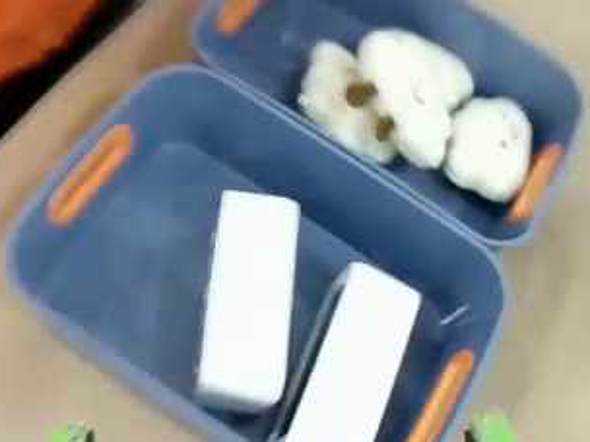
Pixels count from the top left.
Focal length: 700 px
What's the difference between how far the spot at (356, 105) is and how far the spot at (237, 229) is from the camera?
A) 74 mm
B) 157 mm

A

How much distance separates the camera from the spot at (229, 441)?
A) 745 mm
B) 375 mm

B

The spot at (478, 351) closer than the spot at (523, 293)?
A) Yes
B) No

A

Work out how far the spot at (507, 394) is from the camera's viewpoint.
A) 1003 mm
B) 517 mm

B

The spot at (379, 59) is how far from the camera?
A) 523 mm
B) 366 mm
C) 746 mm
D) 257 mm

A

How far would I have to move to get from the spot at (507, 394) to the spot at (478, 351) in a straight line?
A) 62 mm
B) 111 mm

B

In three-dimensional space, how far apart are the spot at (523, 293) and the spot at (229, 441)?
A) 150 mm
B) 297 mm

B

